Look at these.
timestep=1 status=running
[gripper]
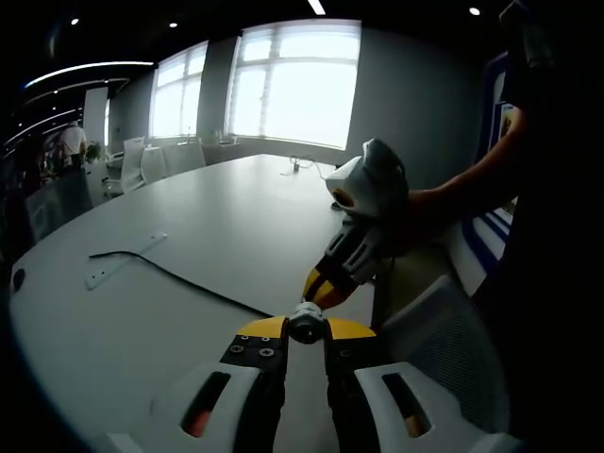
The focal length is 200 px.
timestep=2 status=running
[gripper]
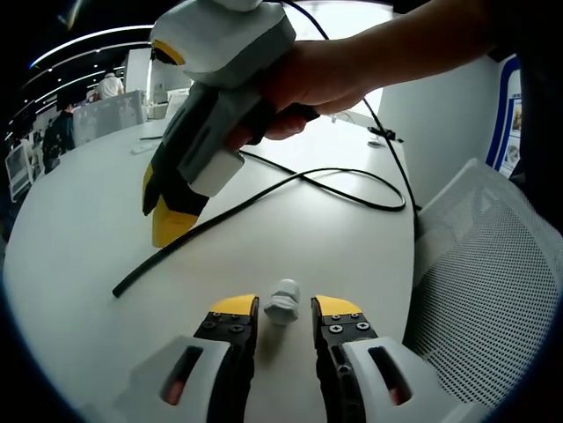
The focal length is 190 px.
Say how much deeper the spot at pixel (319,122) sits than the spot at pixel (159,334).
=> 1004 millimetres.
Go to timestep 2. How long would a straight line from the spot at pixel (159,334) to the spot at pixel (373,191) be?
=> 376 millimetres.
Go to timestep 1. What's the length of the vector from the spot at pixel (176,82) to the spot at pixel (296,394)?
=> 4687 millimetres.
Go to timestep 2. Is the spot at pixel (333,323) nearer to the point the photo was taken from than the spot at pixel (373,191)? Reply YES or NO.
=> YES.
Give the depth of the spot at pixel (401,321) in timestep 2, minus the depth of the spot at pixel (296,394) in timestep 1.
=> -87 millimetres.
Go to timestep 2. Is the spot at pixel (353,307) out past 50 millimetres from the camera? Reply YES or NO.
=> YES.
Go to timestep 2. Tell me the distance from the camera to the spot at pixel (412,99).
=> 1481 millimetres.
